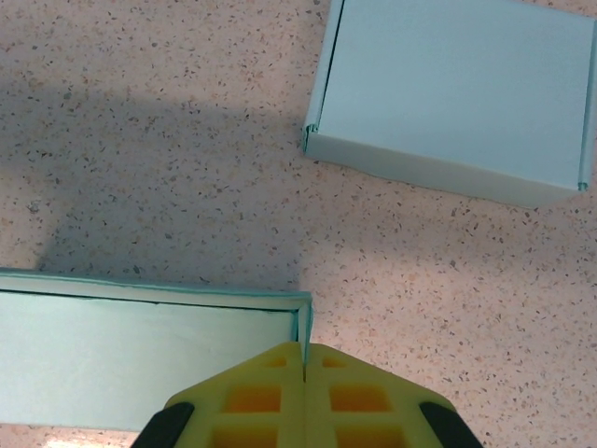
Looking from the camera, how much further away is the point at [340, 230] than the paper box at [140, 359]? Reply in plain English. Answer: The front-to-back separation from the paper box at [140, 359] back to the point at [340, 230] is 11.4 cm.
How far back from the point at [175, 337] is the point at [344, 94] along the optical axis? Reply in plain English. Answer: In this image, the point at [344, 94] is behind the point at [175, 337] by roughly 8.2 cm.
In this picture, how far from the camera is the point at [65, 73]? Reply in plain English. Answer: The point at [65, 73] is at a depth of 22.8 cm.
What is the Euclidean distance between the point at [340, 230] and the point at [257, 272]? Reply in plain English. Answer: The point at [340, 230] and the point at [257, 272] sit about 5.6 cm from each other.
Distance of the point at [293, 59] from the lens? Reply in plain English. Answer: The range from the camera to the point at [293, 59] is 23.6 cm.
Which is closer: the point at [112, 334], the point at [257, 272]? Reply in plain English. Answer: Between the point at [112, 334] and the point at [257, 272], the one more in the foreground is the point at [112, 334].
